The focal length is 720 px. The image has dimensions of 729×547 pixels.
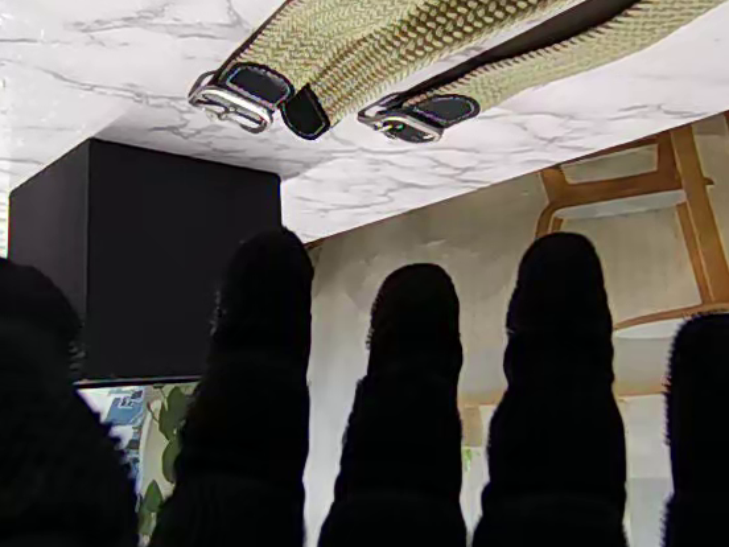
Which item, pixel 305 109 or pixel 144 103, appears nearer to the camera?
pixel 305 109

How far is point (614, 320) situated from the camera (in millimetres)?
645

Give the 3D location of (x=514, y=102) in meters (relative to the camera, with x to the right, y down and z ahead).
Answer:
(0.090, -0.102, 0.424)

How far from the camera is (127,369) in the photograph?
1.452 ft

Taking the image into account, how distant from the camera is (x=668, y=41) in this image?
35.4 centimetres

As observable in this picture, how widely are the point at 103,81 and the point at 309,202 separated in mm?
269

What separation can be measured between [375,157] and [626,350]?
294 mm

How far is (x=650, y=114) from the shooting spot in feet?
1.48

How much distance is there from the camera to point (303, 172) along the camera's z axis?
0.53m

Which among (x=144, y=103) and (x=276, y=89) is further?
(x=144, y=103)

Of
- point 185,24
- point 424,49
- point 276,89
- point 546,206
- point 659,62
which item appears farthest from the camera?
point 546,206

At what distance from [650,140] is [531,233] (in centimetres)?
14.2

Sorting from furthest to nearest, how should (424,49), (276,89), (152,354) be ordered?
1. (152,354)
2. (276,89)
3. (424,49)

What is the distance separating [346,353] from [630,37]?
58.6cm

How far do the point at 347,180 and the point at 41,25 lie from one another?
287 millimetres

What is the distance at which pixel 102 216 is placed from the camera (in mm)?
437

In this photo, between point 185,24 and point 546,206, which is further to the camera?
point 546,206

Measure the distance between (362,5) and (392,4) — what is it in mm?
12

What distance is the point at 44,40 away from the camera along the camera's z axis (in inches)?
12.43

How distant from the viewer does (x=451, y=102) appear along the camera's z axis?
0.39 m

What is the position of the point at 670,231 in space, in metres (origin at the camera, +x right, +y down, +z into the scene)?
(0.270, -0.037, 0.629)

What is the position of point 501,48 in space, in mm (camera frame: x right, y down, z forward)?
(67, -110, 345)

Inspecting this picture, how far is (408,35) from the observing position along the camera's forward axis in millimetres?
286
